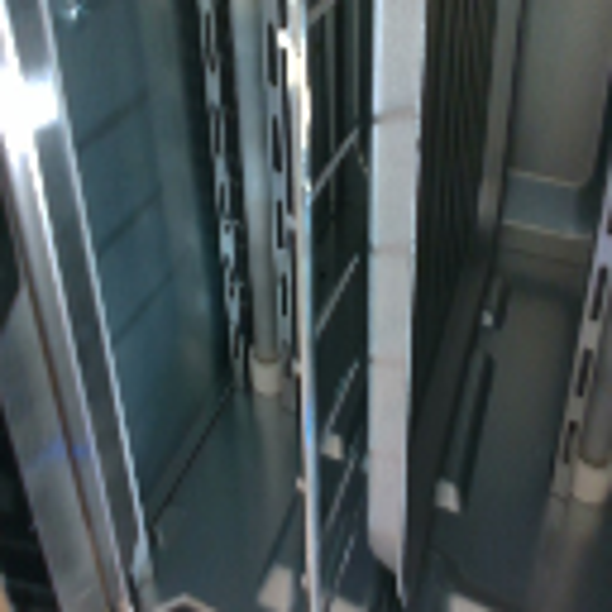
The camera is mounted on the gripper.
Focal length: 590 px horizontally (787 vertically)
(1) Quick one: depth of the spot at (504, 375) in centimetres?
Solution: Approximately 26.0 cm.
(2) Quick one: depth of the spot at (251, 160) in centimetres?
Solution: Approximately 21.5 cm.
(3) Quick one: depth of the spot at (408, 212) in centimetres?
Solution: Approximately 13.2 cm.
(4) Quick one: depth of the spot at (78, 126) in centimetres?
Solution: Approximately 15.8 cm.
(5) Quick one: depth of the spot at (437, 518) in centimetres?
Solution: Approximately 21.3 cm.
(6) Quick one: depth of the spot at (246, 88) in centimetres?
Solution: Approximately 20.5 cm.
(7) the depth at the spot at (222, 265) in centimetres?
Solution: The spot at (222, 265) sits about 23.7 cm away.
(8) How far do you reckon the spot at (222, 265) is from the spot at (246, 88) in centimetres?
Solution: Somewhere around 5.6 cm.
